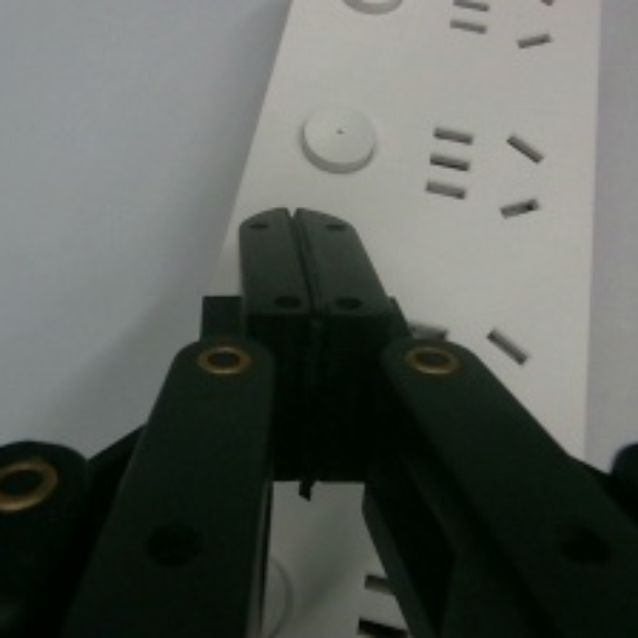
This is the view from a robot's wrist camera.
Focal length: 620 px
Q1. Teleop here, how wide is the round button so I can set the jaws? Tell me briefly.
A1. About 0.015 m across.

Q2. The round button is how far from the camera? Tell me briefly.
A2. Around 0.127 m.

